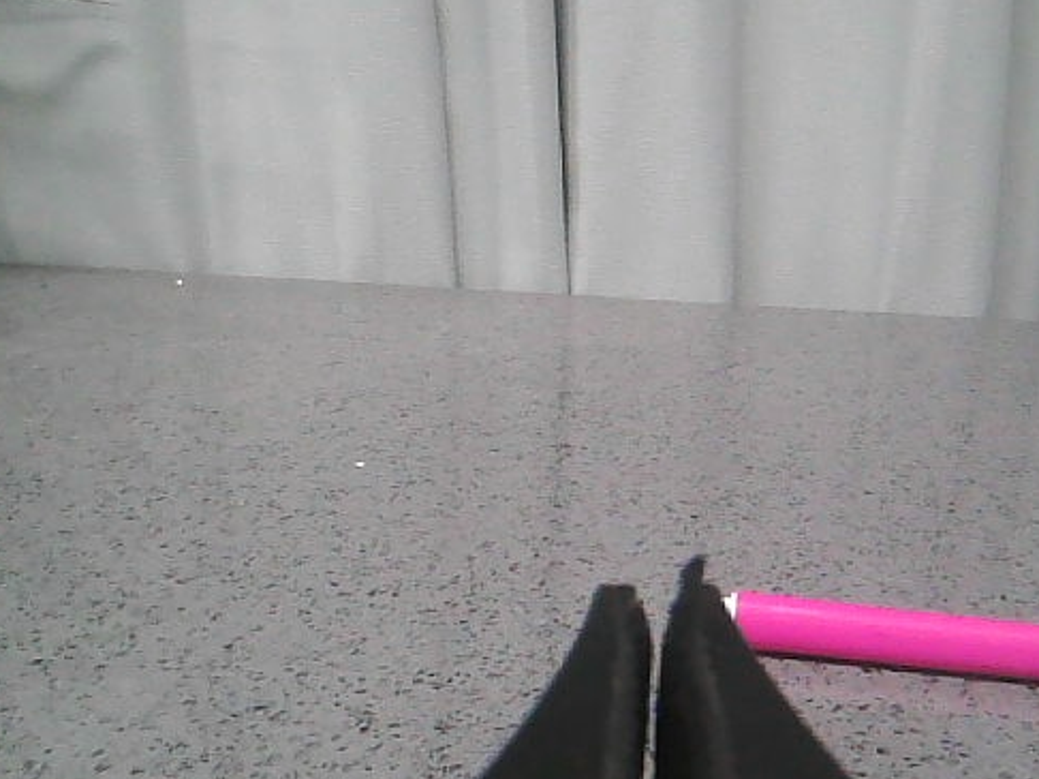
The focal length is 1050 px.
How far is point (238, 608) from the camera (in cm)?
31.8
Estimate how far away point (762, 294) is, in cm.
69.6
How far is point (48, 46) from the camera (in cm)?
62.9
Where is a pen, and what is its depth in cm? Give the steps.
Location: (787, 625)
Edges: (959, 673), (965, 618)
Size in the image = sqrt((965 - 959)^2 + (673 - 618)^2) = 55 px
True size ≈ 1.5 cm
Distance = focal length * true size / size in the image = 1050 * 1.5 / 55 = 28.6 cm
